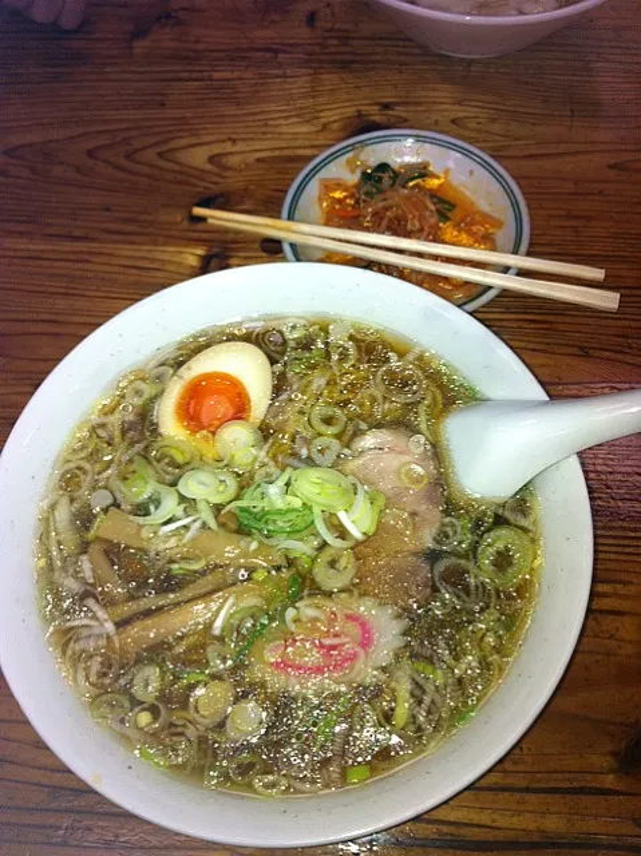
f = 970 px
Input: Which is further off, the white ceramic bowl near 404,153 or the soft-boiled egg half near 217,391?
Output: the white ceramic bowl
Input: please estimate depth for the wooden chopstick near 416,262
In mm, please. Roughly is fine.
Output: approx. 417 mm
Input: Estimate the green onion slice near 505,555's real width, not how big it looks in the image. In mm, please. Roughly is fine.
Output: approx. 21 mm
